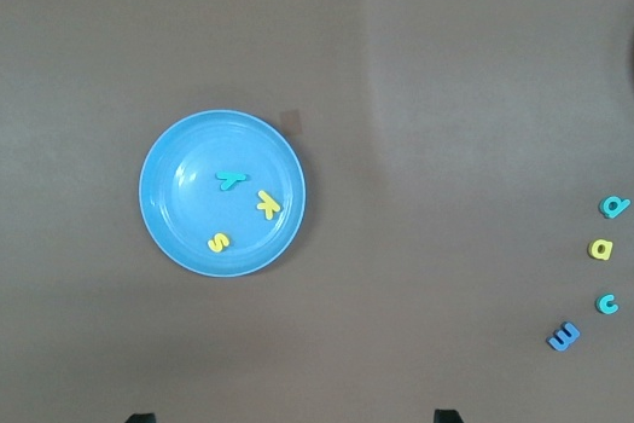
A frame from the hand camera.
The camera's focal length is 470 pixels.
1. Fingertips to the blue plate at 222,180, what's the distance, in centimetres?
44.6 cm
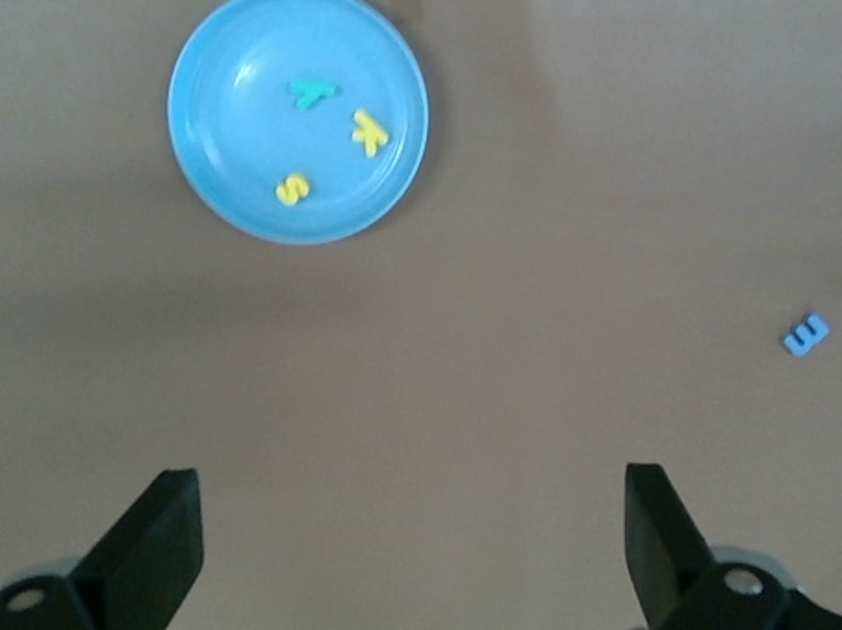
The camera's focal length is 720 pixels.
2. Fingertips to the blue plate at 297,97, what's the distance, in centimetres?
44.4 cm
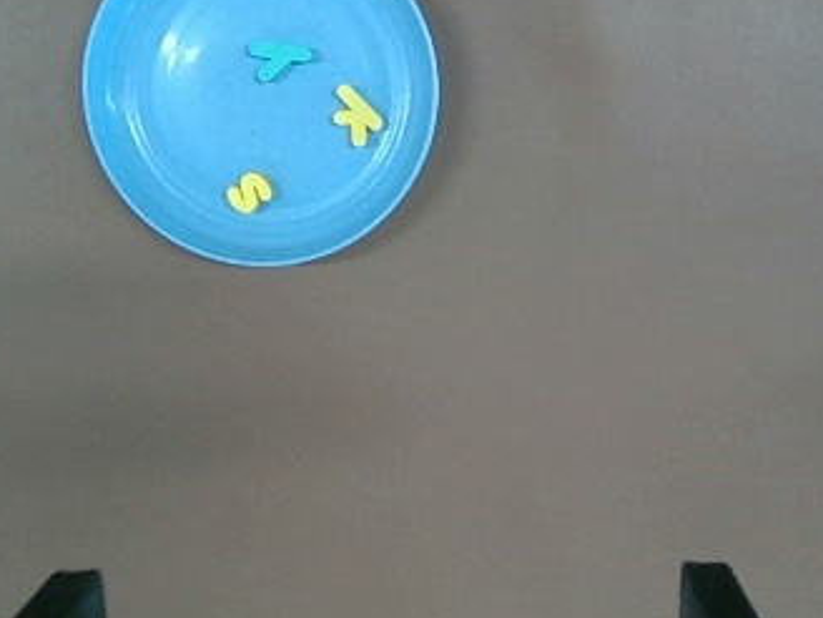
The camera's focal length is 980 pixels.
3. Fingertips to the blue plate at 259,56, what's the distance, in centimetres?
43.3 cm
